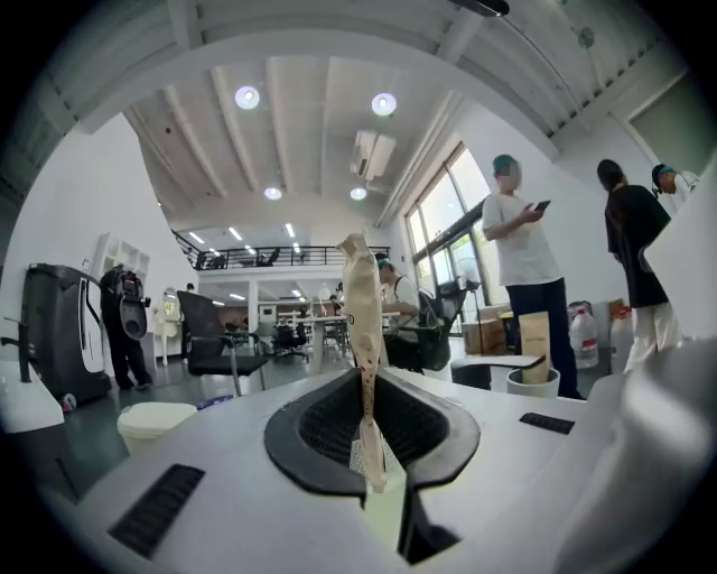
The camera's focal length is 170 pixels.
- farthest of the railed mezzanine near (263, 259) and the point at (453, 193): The railed mezzanine near (263, 259).
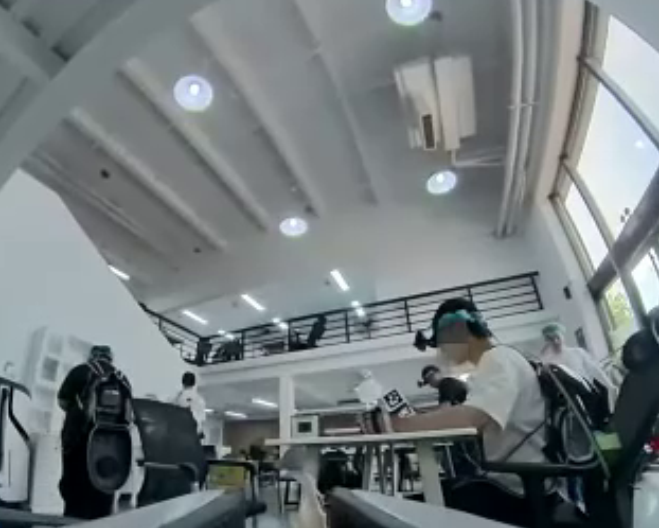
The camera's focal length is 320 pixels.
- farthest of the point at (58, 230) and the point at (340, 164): The point at (340, 164).
